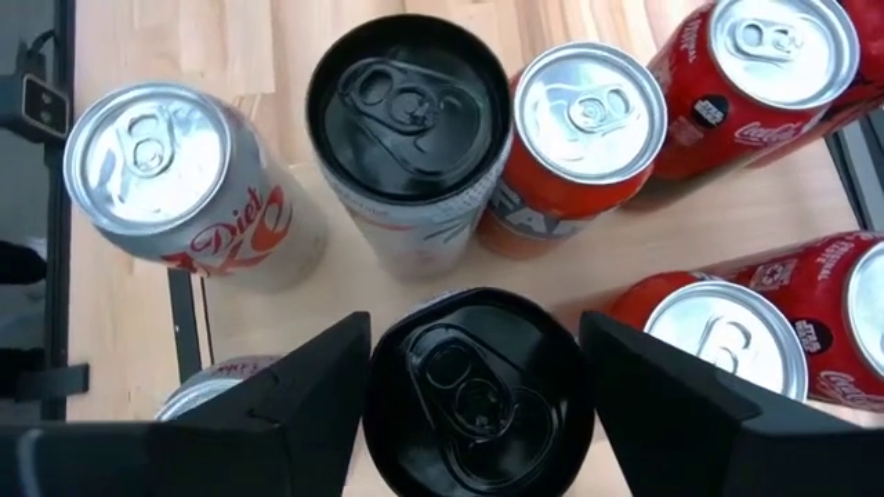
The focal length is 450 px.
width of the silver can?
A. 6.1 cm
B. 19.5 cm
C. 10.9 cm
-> A.
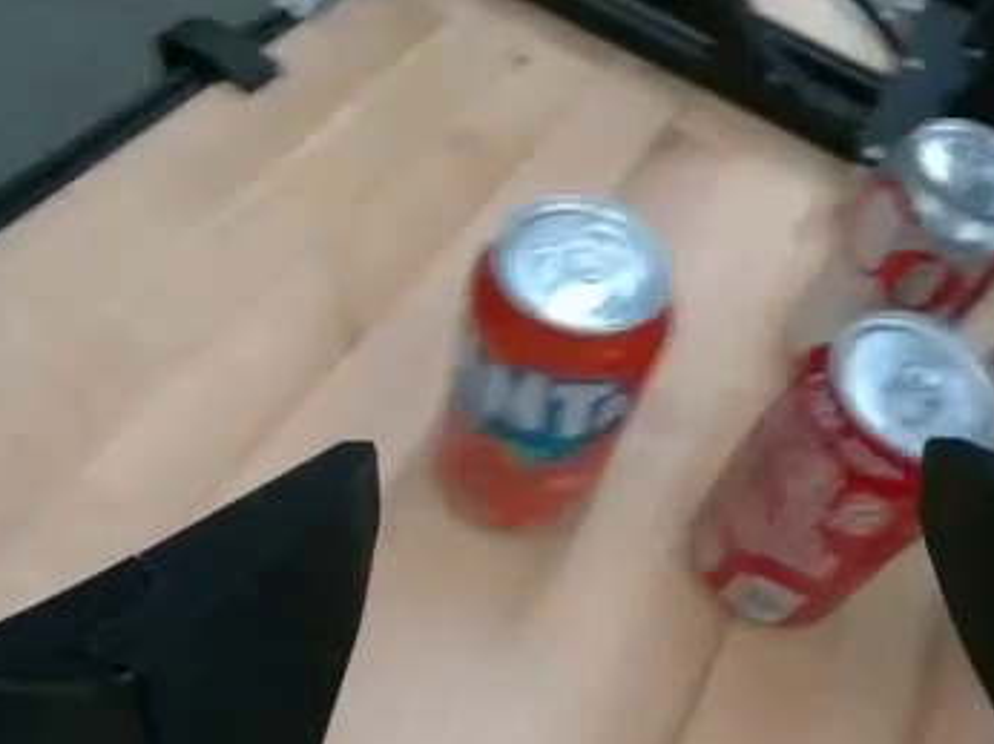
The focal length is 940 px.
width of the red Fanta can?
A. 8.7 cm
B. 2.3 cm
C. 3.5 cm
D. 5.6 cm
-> D.
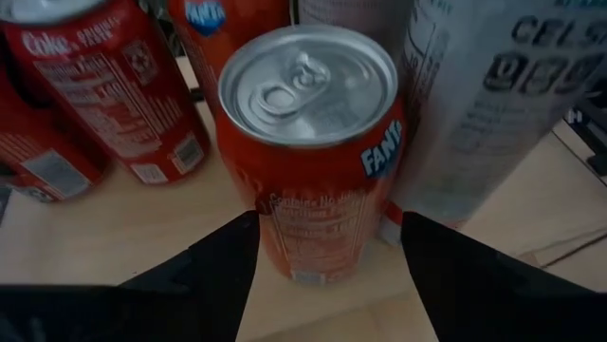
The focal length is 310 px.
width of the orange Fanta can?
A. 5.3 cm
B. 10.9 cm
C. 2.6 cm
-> A.
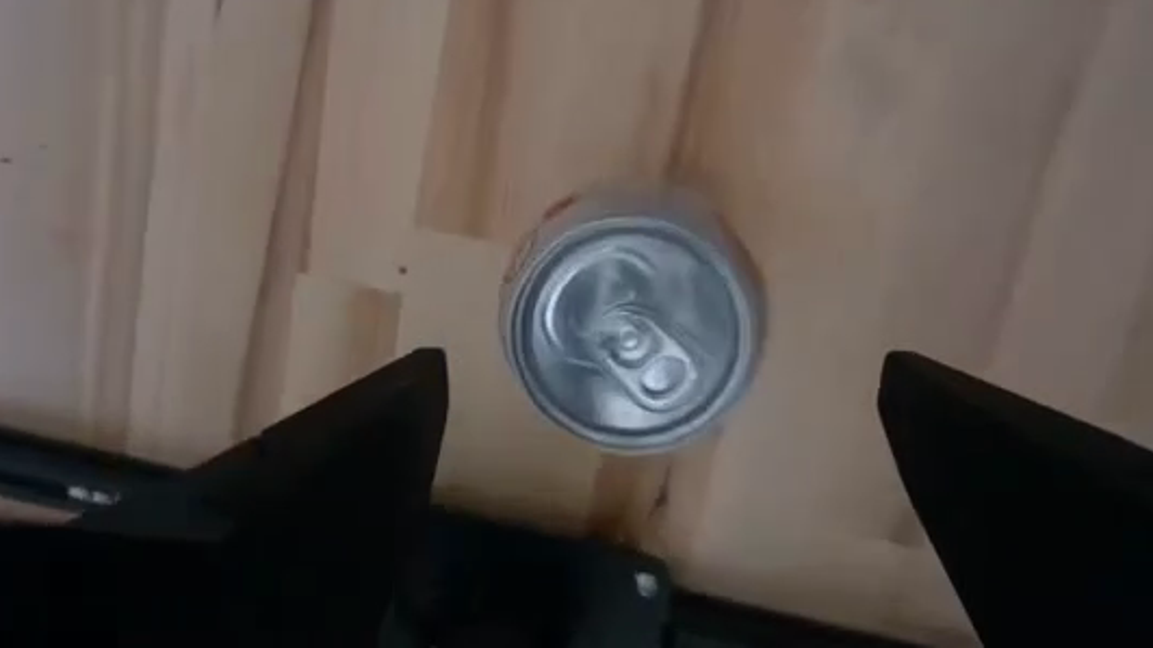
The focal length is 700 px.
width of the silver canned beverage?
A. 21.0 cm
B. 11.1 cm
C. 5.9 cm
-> C.
